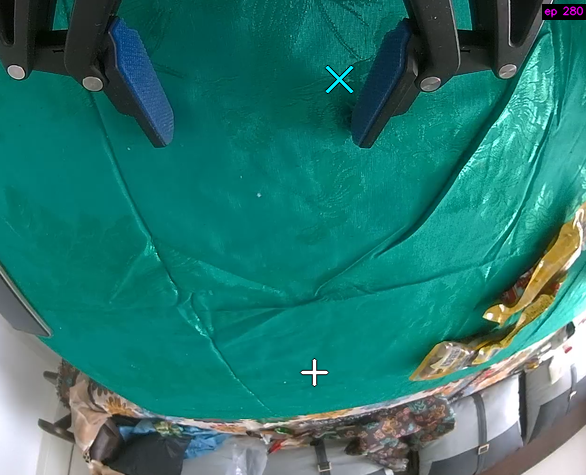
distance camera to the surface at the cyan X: 108 mm
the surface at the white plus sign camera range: 304 mm
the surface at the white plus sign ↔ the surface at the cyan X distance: 294 mm
